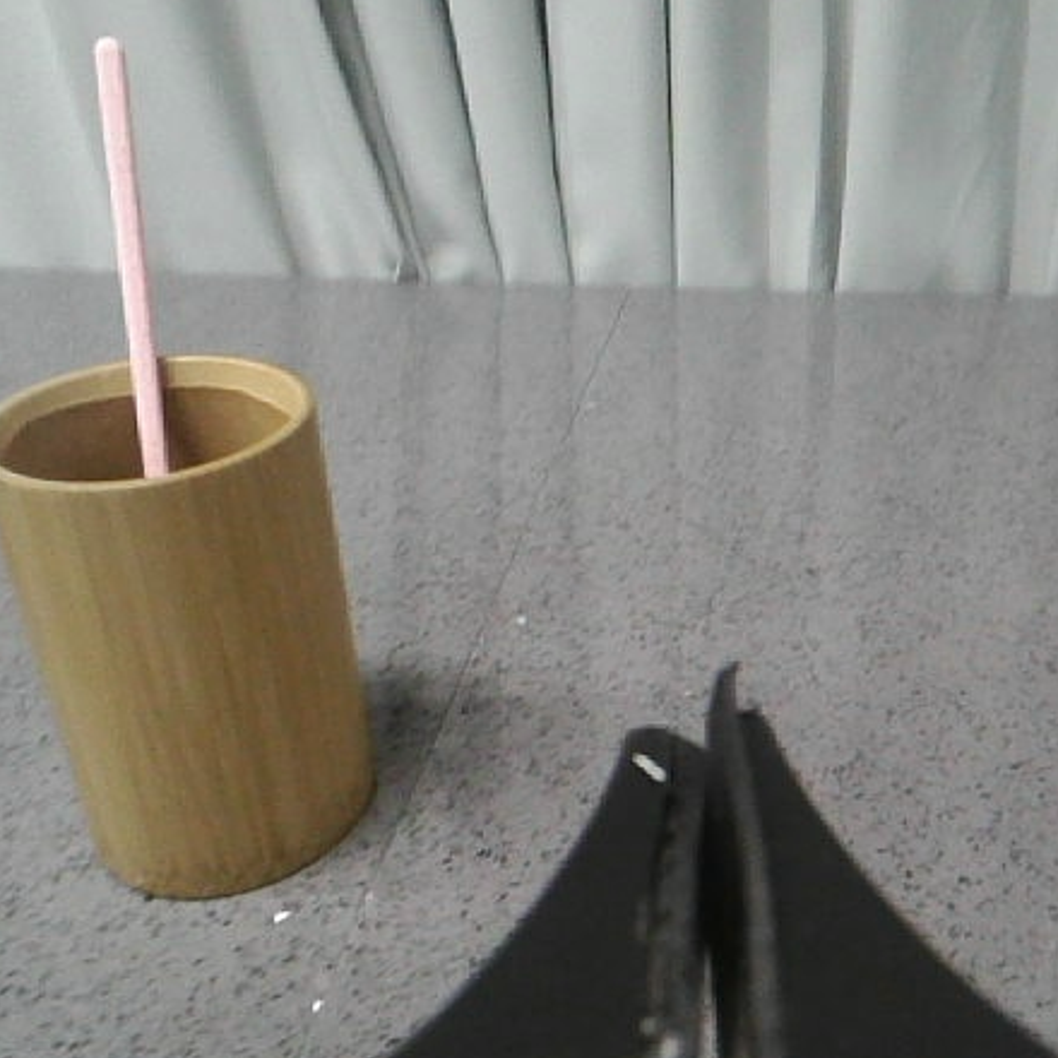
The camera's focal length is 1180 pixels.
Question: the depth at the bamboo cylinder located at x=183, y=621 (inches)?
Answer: 11.4 inches

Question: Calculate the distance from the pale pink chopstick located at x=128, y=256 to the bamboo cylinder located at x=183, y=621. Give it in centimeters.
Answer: 11.0 centimeters

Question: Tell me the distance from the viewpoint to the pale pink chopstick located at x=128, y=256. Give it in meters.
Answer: 0.330 meters

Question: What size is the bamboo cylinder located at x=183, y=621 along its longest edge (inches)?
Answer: 5.9 inches

